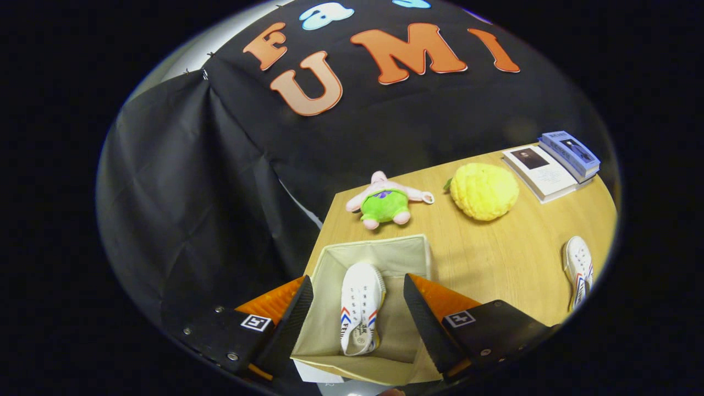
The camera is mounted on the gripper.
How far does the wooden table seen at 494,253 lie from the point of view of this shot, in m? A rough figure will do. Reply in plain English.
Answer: The wooden table seen at 494,253 sits 0.29 meters from the camera.
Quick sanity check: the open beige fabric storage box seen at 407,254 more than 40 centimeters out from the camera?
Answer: No
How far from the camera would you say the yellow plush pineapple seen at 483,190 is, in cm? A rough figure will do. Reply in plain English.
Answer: From the lens, the yellow plush pineapple seen at 483,190 is about 33 centimeters away.
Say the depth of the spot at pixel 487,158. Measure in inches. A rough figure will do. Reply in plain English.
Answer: Relative to the camera, the spot at pixel 487,158 sits at a depth of 21 inches.
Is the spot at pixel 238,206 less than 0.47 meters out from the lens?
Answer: No
